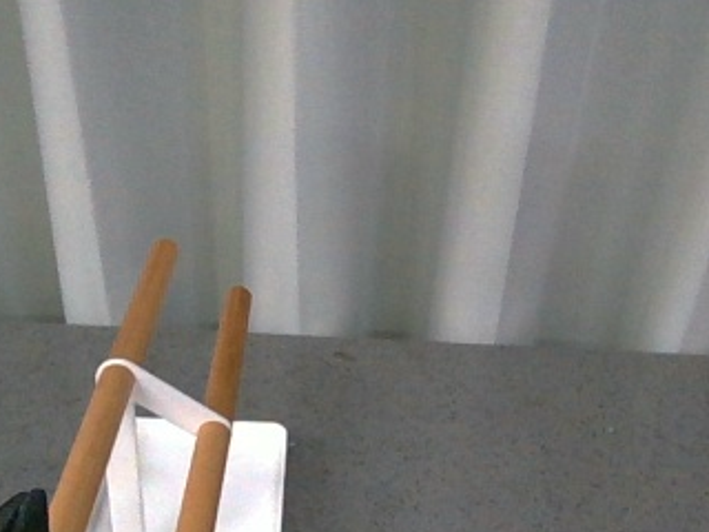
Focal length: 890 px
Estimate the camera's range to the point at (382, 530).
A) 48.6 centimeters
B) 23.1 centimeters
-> A)
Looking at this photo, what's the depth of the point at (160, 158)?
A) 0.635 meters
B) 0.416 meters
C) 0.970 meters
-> A)
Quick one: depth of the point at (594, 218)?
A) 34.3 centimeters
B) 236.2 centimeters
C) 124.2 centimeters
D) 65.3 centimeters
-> D)
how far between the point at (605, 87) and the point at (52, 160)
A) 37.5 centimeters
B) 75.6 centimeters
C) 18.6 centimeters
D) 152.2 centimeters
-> A)
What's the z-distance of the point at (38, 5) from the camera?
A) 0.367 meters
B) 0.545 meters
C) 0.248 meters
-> B)
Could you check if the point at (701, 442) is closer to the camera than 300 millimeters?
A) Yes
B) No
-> B)
